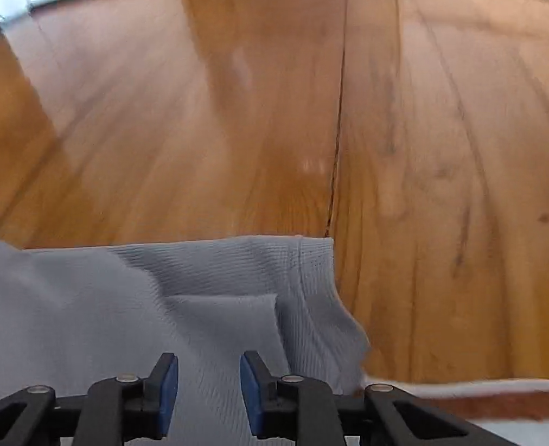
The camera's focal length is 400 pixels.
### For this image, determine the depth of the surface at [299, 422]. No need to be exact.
3 inches.

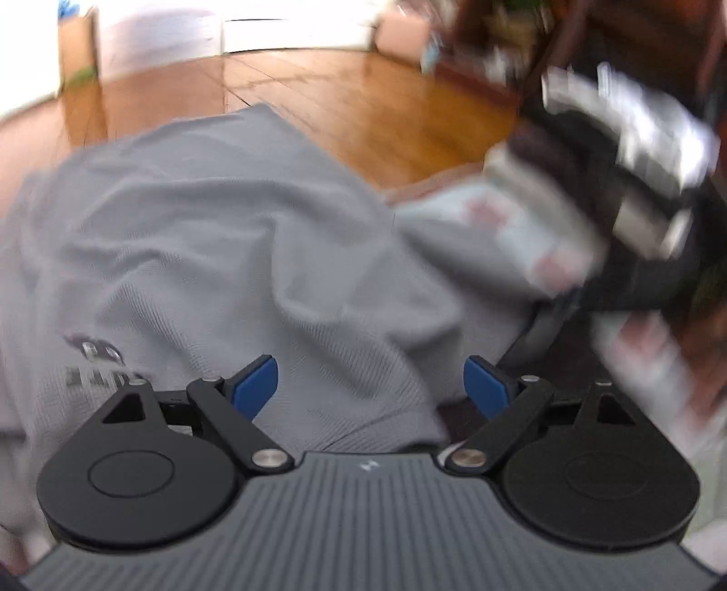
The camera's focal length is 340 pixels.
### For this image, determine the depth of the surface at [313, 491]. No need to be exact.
2 inches.

